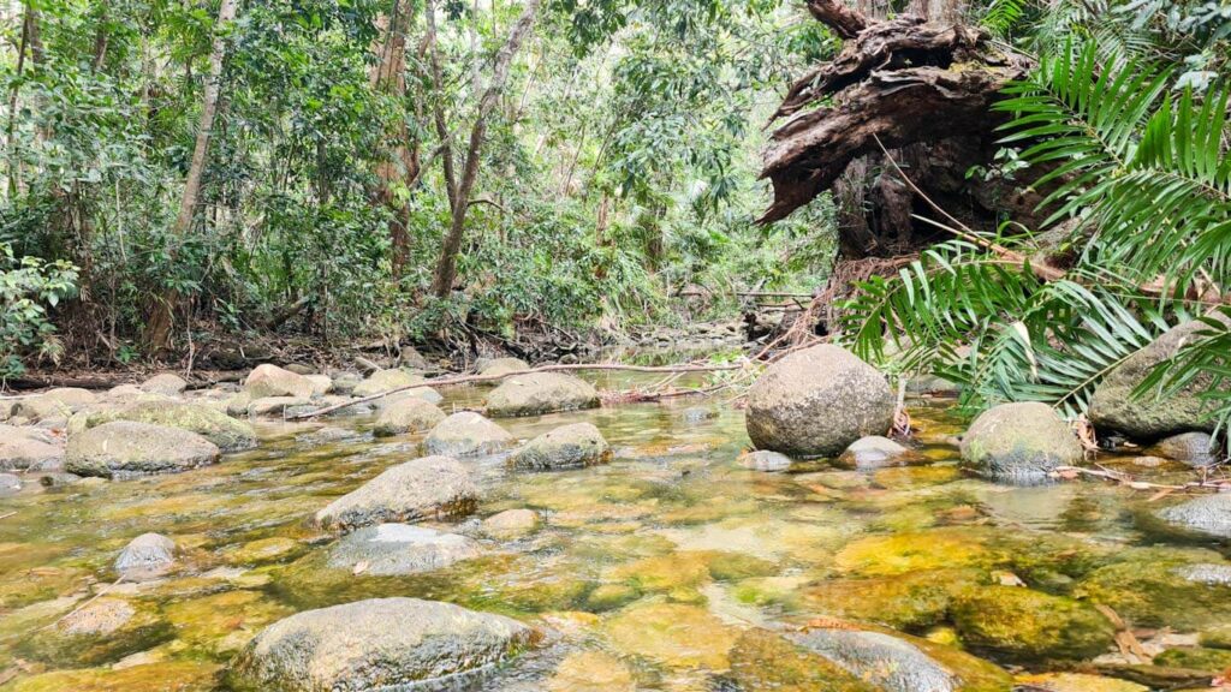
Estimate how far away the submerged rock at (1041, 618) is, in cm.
179.2
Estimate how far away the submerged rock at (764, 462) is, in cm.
377.1
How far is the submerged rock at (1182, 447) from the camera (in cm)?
322.5
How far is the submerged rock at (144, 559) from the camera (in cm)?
265.2
